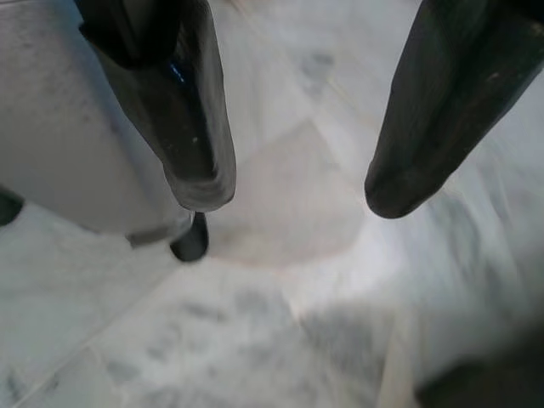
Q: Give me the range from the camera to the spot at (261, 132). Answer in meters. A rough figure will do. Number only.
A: 0.63
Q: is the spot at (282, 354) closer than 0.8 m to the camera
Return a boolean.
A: True
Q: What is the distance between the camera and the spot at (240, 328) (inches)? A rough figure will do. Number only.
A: 23
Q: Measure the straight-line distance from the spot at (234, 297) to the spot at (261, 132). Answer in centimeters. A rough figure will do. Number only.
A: 31
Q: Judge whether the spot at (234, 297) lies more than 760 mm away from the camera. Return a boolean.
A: False
